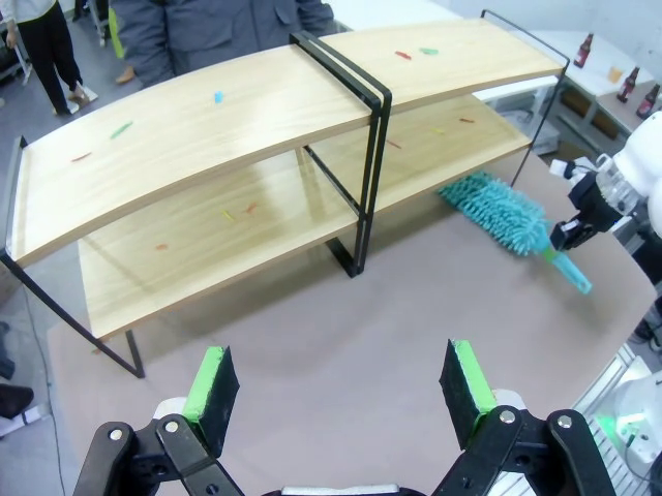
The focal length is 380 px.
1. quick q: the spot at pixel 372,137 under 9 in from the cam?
no
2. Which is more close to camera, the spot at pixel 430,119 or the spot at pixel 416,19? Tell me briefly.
Looks like the spot at pixel 430,119.
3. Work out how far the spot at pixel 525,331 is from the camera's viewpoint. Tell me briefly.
Somewhere near 23.9 in.
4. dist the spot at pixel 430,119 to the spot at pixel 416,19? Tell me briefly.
Around 39.1 in.
